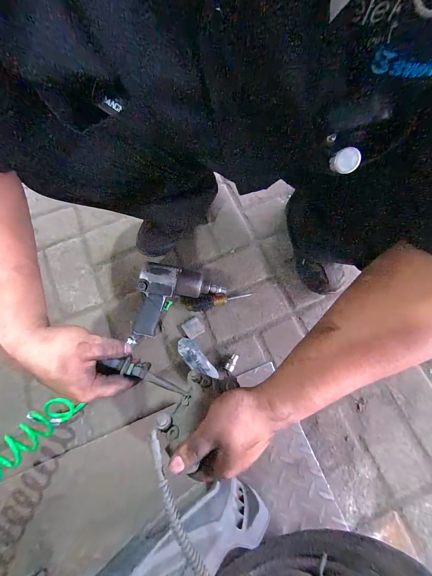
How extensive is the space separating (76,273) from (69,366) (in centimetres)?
45.1

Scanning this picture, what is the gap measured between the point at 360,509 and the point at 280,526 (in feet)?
0.551

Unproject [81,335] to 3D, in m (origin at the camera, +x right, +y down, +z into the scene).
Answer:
(-0.149, 0.053, 0.271)

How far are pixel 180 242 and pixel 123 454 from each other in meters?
0.501

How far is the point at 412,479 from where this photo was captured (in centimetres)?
51.1

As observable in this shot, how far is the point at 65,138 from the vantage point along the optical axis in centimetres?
33.9

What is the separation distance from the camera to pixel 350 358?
22.2 centimetres

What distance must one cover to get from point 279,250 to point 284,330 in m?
0.208

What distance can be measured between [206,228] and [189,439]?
0.527m

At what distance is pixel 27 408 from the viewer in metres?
0.551

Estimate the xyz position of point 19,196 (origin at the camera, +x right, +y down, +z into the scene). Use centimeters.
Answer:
(-24.0, -11.1, 30.0)

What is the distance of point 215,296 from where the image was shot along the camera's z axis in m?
0.602

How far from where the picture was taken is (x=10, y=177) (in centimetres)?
28.9

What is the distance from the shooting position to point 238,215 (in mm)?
692

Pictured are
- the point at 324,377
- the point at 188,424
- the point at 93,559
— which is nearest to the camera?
the point at 324,377

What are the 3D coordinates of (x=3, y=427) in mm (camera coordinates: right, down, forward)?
(-457, 301, 528)

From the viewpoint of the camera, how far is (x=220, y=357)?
0.585m

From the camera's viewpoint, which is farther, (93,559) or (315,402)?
(93,559)

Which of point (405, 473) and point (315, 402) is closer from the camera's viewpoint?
point (315, 402)

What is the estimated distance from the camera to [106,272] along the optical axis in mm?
649

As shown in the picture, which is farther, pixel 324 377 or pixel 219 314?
pixel 219 314

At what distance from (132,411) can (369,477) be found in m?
0.524

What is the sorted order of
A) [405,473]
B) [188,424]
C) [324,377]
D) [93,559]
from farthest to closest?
[405,473]
[93,559]
[188,424]
[324,377]
